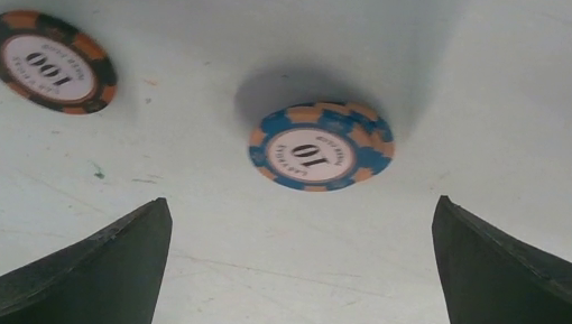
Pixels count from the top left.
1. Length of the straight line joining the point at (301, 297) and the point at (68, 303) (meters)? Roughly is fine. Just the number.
0.21
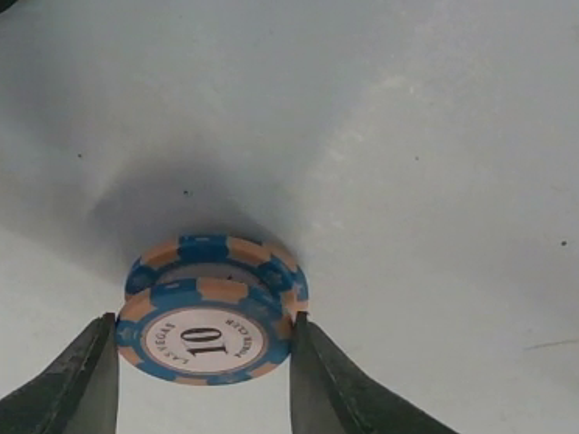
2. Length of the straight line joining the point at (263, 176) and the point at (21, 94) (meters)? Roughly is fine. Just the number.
0.05
